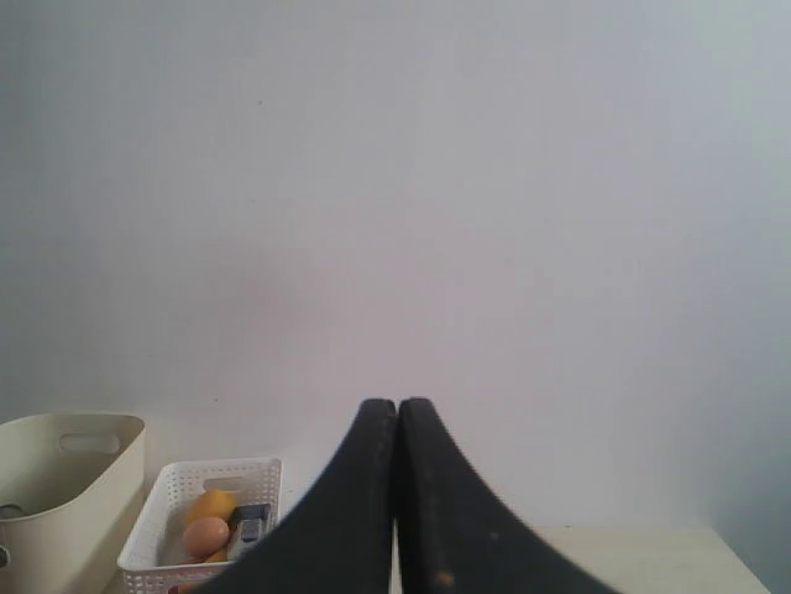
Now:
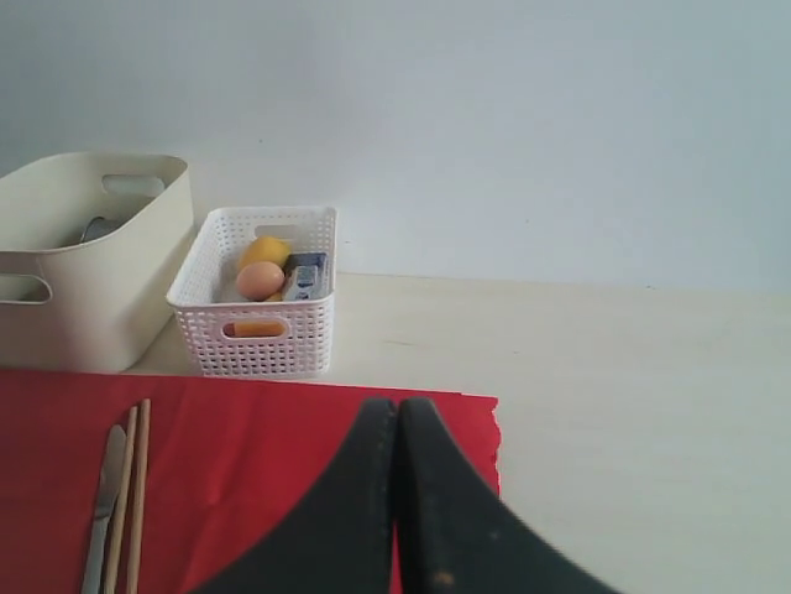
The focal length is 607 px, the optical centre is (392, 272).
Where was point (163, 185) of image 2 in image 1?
[119, 442]
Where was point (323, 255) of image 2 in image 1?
[267, 506]
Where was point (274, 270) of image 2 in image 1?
[220, 525]
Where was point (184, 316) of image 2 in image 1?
[133, 580]
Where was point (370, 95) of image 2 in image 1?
[313, 360]
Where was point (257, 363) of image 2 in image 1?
out of view
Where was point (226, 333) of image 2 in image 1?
out of view
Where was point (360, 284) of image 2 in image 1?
hidden
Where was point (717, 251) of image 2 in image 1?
[621, 490]
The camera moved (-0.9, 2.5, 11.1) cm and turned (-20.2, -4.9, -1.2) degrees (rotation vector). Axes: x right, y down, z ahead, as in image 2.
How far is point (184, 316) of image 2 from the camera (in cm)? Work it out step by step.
In image 1: (133, 580)
Lens distortion: small
With the camera's turn undone = (133, 580) rotated by (20.2, 4.9, 1.2) degrees = (211, 334)
Parallax in x = 211 - 184 = 27 px
Pixels from centre = 211 - 392 = -181 px
Depth = (focal length * move right - pixels from centre * move ahead) / parallax = (607 * (-0.9) - (-181) * 11.1) / 27 = (-546.3 - (-2009.1)) / 27 = 1462.8 / 27 = 54.2 cm
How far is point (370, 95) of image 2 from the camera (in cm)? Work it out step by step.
In image 1: (313, 360)
Lens distortion: small
With the camera's turn undone = (313, 360) rotated by (20.2, 4.9, 1.2) degrees = (366, 142)
Parallax in y = 142 - 95 = 47 px
Pixels from centre = 142 - 272 = -130 px
Depth = (focal length * move down - pixels from centre * move ahead) / parallax = (607 * 2.5 - (-130) * 11.1) / 47 = (1517.5 - (-1443)) / 47 = 2960.5 / 47 = 63.0 cm
